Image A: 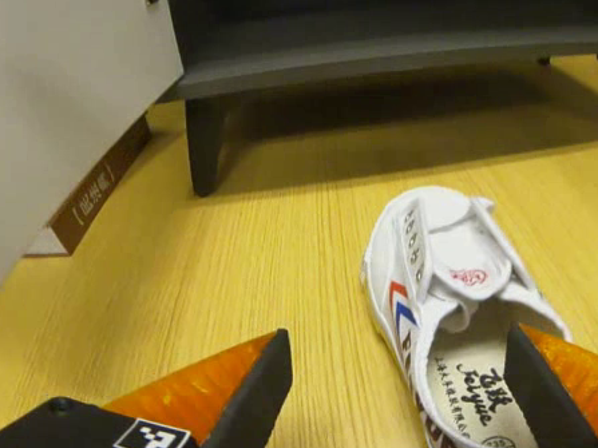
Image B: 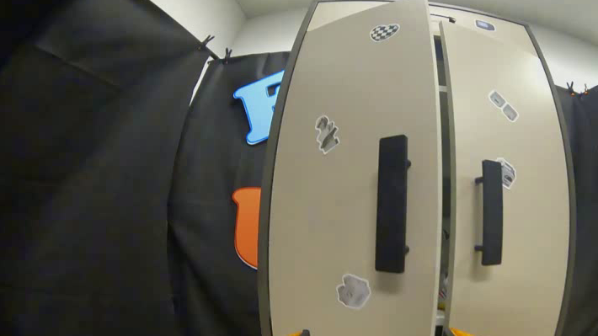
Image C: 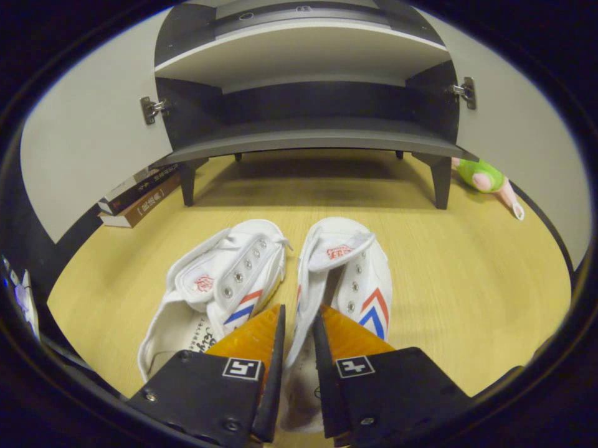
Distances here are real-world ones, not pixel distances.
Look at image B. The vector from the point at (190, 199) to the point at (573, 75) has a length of 192.7 cm.
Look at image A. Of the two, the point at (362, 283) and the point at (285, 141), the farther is the point at (285, 141).
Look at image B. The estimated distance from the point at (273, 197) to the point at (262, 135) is 67.8 cm.
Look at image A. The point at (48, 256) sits 39.0 cm from the camera.
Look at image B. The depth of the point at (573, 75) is 80.0 cm.
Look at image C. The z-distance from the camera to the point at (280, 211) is 30.1 cm.
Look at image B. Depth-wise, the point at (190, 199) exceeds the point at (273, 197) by 54.4 cm.
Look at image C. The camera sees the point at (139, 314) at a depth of 15.5 cm.
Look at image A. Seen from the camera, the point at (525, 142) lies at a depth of 39.1 cm.
